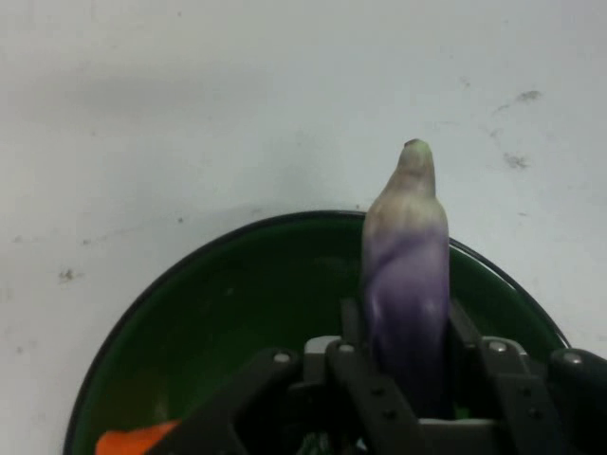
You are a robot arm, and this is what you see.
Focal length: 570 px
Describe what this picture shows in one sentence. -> A black robotic gripper holds a purple and whitish eggplant above a dark green round container with an orange item inside, on a scuffed white surface.
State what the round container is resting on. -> A scuffed, flat surface
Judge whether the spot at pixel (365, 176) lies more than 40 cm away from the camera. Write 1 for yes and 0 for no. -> 0
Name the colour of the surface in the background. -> White or light grey
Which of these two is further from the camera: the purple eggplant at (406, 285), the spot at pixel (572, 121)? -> The spot at pixel (572, 121)
